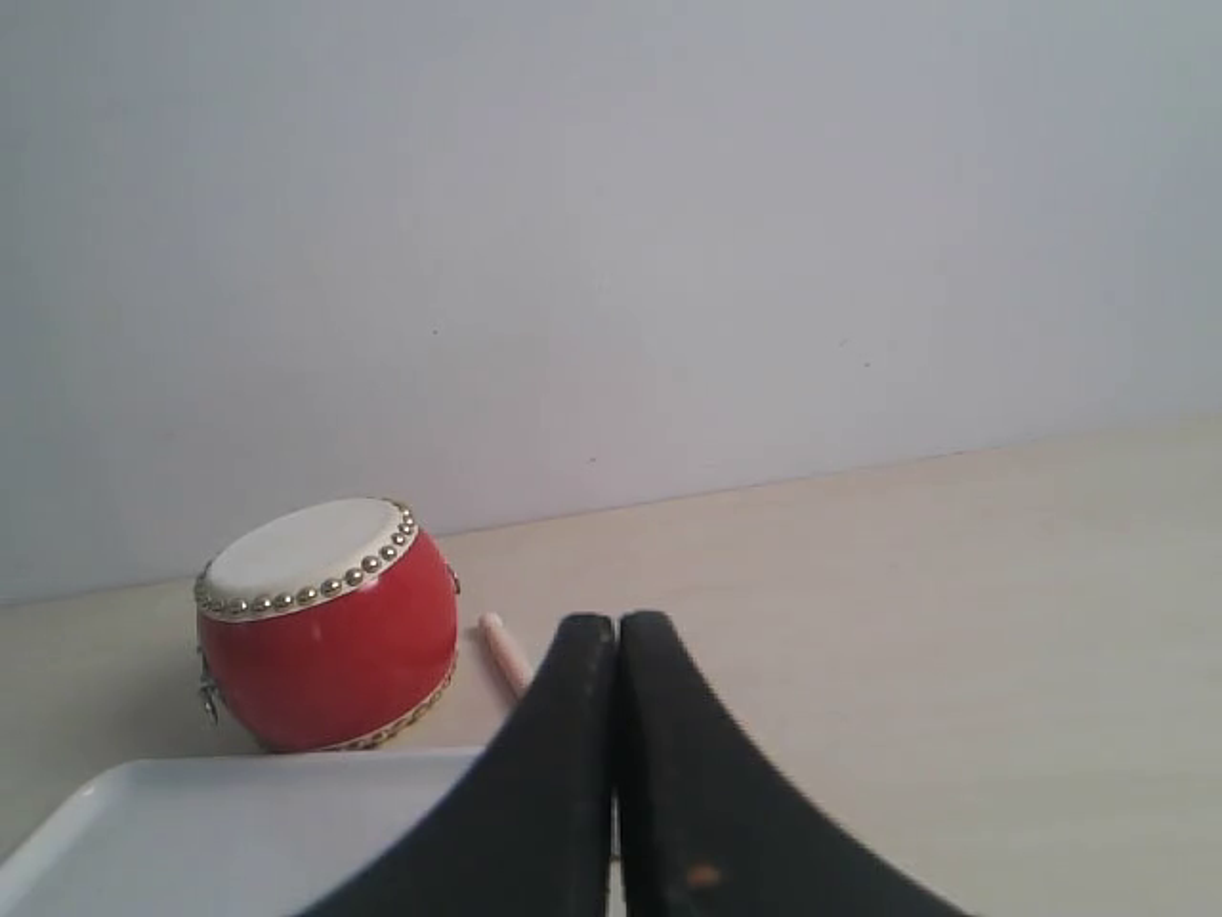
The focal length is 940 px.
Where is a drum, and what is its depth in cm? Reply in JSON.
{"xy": [327, 623], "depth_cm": 49.4}
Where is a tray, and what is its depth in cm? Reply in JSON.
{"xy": [212, 830], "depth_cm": 47.8}
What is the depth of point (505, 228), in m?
0.636
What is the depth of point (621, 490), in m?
0.711
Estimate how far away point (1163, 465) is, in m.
0.625
